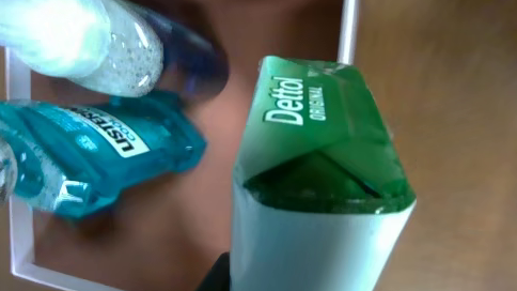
Does the end effector need a leftward or rightward shift to align with the teal bottle at <74, 152>? Left
What distance along the pointing axis separates the jaws from the teal bottle at <74, 152>? 2.9 inches
